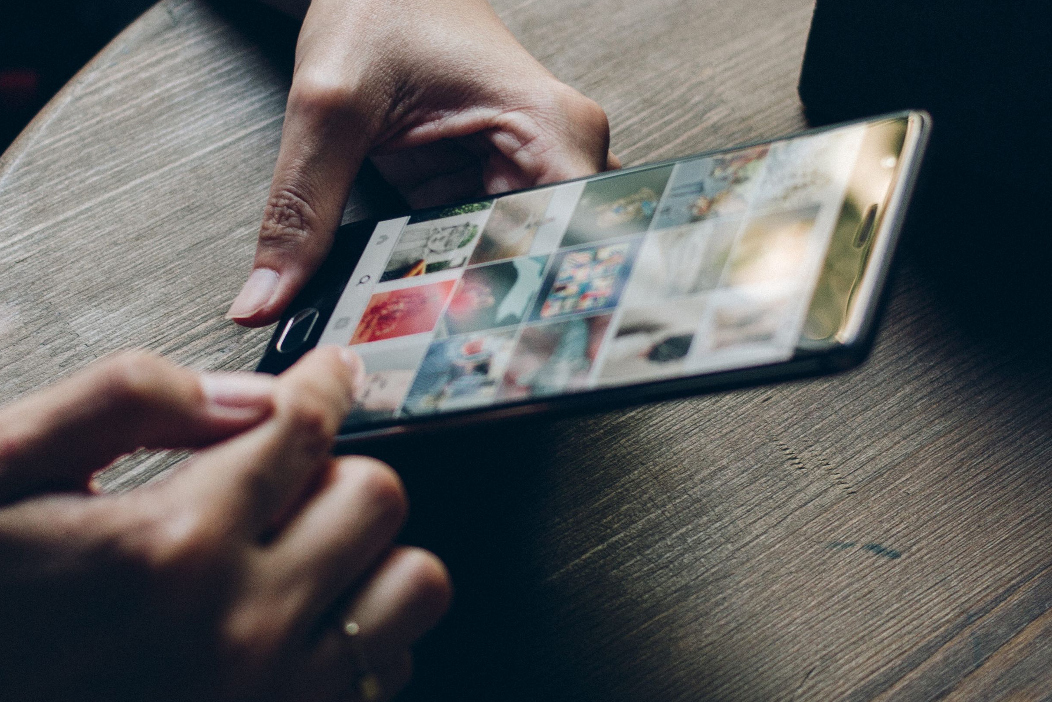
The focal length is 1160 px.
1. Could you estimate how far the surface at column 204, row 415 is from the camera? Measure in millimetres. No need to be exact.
198 millimeters.
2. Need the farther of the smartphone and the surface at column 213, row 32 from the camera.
The surface at column 213, row 32.
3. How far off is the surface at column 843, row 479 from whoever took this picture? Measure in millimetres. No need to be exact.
245 millimeters.
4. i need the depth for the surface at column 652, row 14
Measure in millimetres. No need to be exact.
338 millimeters.
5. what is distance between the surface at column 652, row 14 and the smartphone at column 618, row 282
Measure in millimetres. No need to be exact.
134 millimeters.
